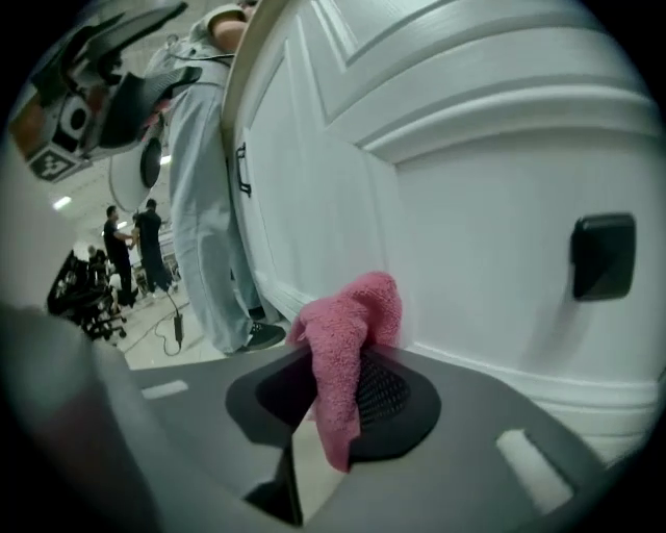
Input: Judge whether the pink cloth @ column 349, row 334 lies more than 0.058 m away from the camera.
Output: Yes.
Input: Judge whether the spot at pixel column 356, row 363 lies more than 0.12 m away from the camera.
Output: No.
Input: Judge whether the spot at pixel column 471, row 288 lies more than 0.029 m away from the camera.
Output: Yes.
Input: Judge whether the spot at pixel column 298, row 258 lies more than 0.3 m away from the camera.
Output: No.
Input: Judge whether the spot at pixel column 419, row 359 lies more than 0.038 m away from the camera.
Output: Yes.
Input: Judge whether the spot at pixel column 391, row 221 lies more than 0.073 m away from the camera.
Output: Yes.
